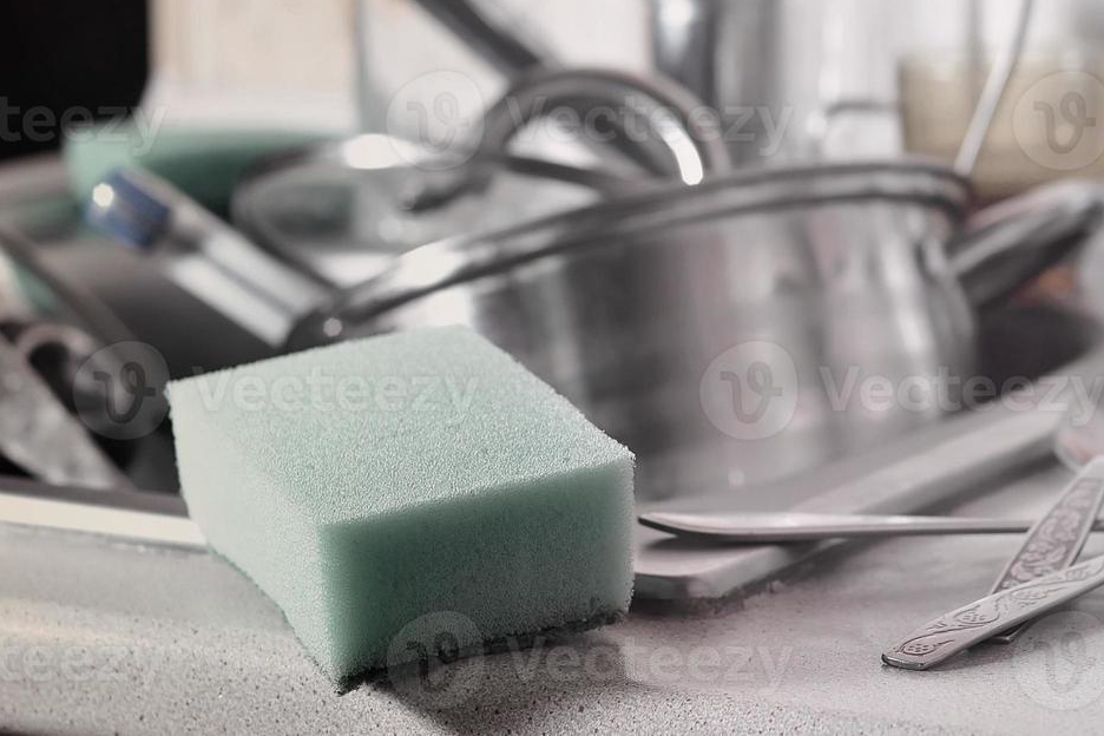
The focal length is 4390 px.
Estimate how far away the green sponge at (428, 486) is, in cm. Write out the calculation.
Edge pixels: (204, 542), (623, 445)
Real size ≈ 9.0 cm
Size in the image = √((623 - 204)² + (542 - 445)²) = 430 px
Distance from the camera = focal length · real size / size in the image = 4390 · 9.0 / 430 = 91.9 cm
